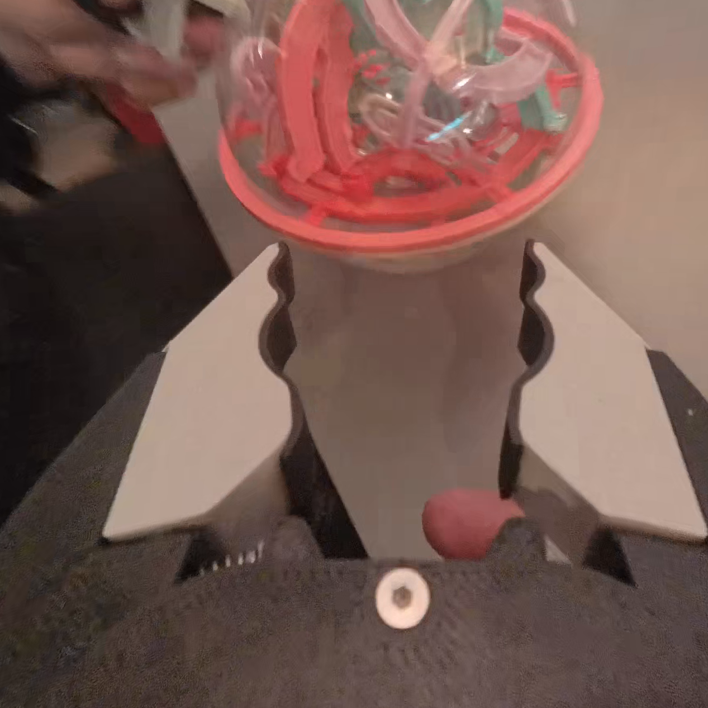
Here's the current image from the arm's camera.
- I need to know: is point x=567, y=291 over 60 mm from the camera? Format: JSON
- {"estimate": true}
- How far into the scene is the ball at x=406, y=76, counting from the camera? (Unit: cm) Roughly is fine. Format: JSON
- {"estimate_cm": 13}
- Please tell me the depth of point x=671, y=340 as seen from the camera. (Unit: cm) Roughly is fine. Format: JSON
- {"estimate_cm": 18}
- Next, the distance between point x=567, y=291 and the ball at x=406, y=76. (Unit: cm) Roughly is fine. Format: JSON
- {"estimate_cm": 9}
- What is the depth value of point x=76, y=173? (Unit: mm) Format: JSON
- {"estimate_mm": 1965}
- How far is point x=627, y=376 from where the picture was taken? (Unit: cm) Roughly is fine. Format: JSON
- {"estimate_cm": 8}
